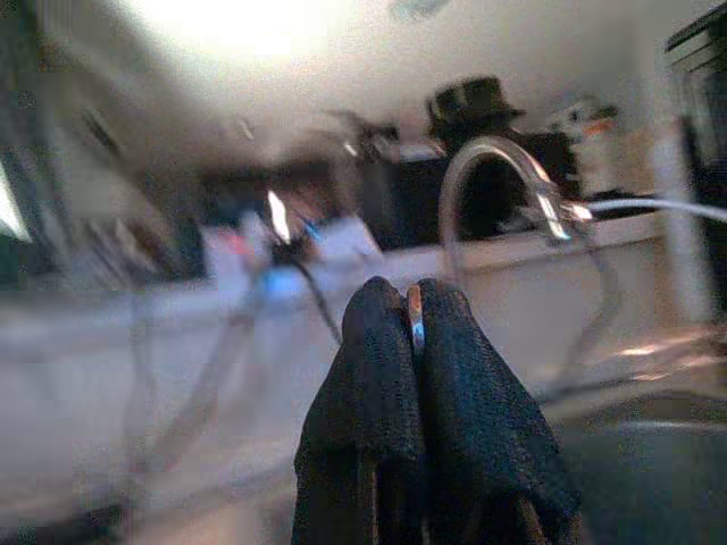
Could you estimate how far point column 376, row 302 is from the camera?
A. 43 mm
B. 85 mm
B.
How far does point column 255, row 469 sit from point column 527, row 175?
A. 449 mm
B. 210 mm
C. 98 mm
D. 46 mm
A.
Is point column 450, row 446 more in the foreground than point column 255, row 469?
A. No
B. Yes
B.
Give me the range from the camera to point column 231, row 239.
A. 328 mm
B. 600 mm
B.
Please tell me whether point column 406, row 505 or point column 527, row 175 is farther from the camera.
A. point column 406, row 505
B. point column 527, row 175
B.
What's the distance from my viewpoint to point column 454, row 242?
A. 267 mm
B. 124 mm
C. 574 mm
C.
